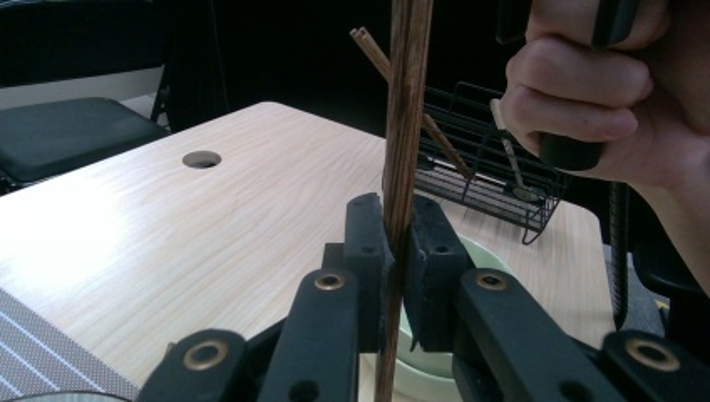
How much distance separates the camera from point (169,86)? about 1.035 m
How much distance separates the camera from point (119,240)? about 0.346 m
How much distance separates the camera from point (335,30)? about 1.133 m
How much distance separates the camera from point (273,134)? about 0.583 m
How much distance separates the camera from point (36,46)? about 0.690 m
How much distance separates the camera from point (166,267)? about 0.328 m
